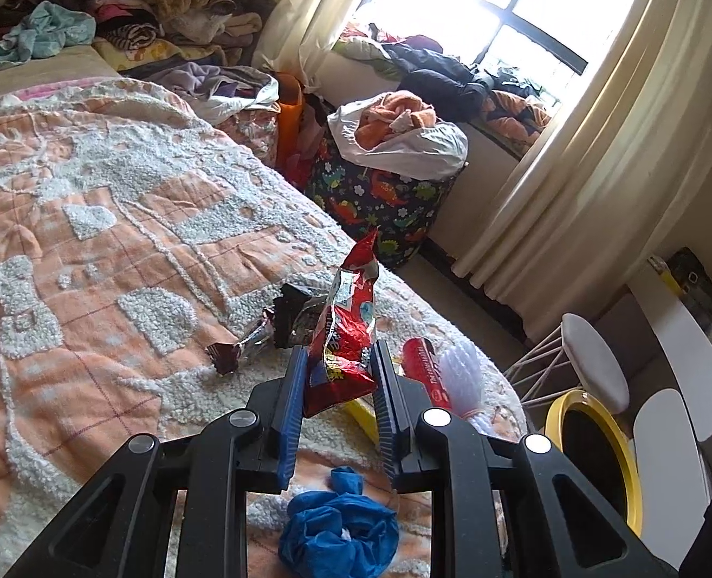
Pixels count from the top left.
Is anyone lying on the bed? No, nobody is.
Work out how far the point near column 336, row 534 is from the camera's viewpoint. 143 mm
Given 3000 mm, is the point at column 407, row 58 nearer the camera than that? yes
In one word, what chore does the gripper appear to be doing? Tidying
What's the 3D distance the point at column 214, row 17 to the orange bedspread near column 65, row 268? 1467 mm
Please tell me the depth of the orange bedspread near column 65, row 268 as seen from the camera. 175 mm
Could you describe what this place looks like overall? It is a cluttered, sunlit bedroom where a bed with a peach and white fluffy cover holds some wrappers and other small items. Piles of clothes and fabric sit at the far end of the bed and by the window, next to a full patterned hamper. Long cream curtains hang on the right, near a white-seated stool and a yellow-rimmed bin.
